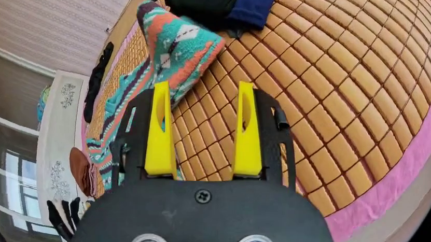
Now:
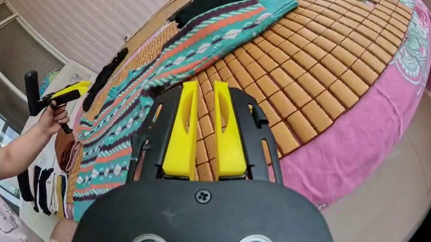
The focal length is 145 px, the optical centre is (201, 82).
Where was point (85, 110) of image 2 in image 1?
[87, 121]
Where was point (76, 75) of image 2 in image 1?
[68, 85]
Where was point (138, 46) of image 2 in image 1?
[123, 39]
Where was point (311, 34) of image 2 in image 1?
[377, 25]
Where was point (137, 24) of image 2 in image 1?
[116, 11]
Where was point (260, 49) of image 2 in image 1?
[315, 44]
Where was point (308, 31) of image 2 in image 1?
[371, 19]
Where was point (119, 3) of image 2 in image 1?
out of view
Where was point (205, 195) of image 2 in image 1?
on the gripper
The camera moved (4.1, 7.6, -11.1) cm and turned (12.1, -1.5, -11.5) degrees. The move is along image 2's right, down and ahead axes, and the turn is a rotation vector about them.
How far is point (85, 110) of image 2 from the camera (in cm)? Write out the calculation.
Same point in image 1: (87, 121)
Lens distortion: too large to triangulate
Depth ≈ 109.6 cm
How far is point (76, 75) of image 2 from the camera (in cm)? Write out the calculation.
Same point in image 1: (68, 85)
Lens distortion: too large to triangulate
Depth ≈ 156.8 cm
